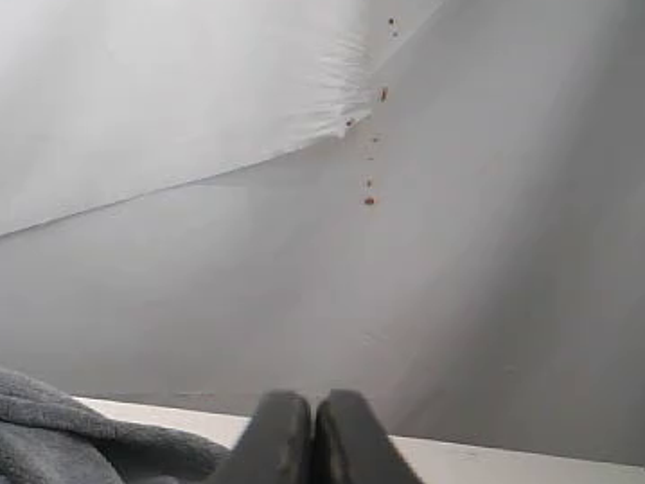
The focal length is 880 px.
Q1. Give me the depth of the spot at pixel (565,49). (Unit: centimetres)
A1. 95.6 centimetres.

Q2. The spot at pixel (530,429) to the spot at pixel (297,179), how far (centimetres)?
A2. 40.3 centimetres.

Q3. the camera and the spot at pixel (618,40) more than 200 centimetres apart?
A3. Nope.

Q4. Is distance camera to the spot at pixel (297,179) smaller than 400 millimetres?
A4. Nope.

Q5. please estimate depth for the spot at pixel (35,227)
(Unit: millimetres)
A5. 953 millimetres.

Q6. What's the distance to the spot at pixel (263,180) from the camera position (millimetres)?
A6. 966 millimetres.

